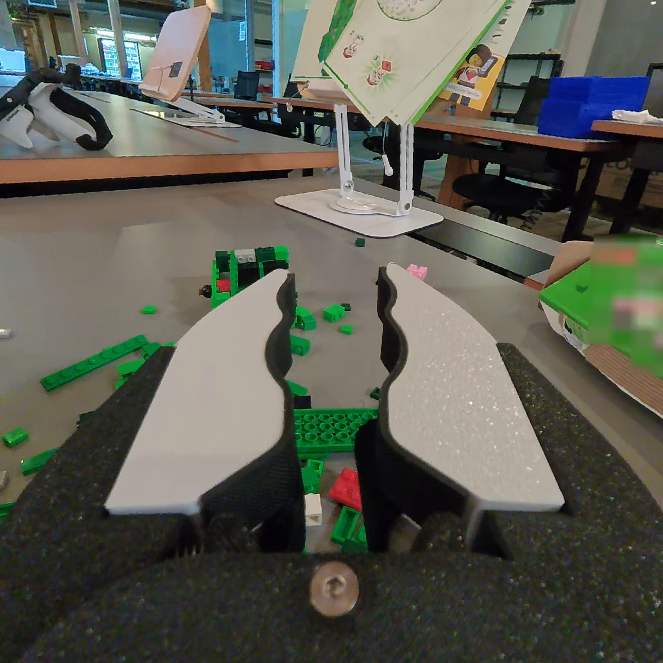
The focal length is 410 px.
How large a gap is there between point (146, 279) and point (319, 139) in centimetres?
359.3

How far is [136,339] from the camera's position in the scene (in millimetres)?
285

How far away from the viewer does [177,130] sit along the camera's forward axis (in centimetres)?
99.3

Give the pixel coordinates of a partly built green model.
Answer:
(248, 273)

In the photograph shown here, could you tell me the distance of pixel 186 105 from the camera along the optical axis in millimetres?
1110

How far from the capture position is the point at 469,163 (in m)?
2.663

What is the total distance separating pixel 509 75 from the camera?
3.871 m

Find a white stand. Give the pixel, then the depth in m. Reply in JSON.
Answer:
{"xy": [360, 206], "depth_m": 0.607}

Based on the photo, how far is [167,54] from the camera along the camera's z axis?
1.066 meters

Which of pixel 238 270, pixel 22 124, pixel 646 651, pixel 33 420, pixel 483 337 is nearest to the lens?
pixel 646 651

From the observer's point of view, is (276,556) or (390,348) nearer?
(276,556)

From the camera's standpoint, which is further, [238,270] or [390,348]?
[238,270]

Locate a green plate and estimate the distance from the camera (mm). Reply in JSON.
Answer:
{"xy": [331, 428], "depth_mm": 223}

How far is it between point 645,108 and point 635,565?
2.780 m

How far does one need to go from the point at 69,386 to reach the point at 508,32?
474 mm

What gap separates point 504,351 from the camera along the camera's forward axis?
0.299ft

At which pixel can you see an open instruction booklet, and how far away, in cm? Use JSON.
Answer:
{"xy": [414, 16], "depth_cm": 41.1}

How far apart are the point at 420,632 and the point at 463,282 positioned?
1.290 ft

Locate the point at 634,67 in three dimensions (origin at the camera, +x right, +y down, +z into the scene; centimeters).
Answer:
(236.2, -206.4, 302.1)

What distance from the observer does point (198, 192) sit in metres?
0.653

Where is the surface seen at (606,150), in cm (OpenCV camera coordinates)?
(110.4, -73.3, 158.8)
